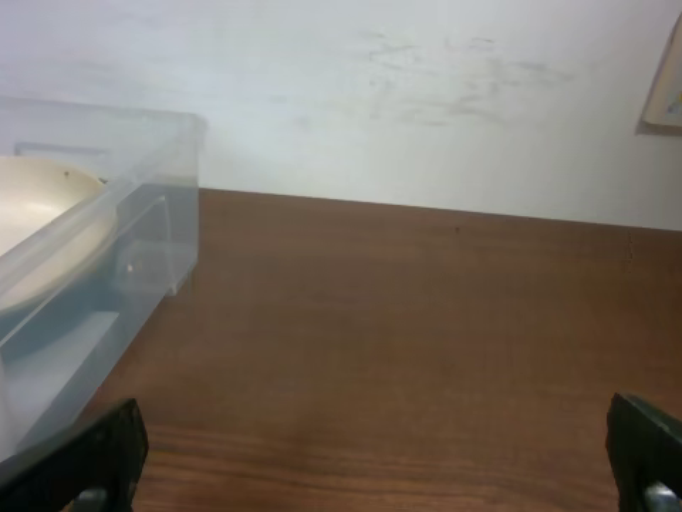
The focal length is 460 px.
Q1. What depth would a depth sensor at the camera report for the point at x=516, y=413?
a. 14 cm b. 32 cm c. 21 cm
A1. b

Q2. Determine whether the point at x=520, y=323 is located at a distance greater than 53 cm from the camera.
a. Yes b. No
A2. b

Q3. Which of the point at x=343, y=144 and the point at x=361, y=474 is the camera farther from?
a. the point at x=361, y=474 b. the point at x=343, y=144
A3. b

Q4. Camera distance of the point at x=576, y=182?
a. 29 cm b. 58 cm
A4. b

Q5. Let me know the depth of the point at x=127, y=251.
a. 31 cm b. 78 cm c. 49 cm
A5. a

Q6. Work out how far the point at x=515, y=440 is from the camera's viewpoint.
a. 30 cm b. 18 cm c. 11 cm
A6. a

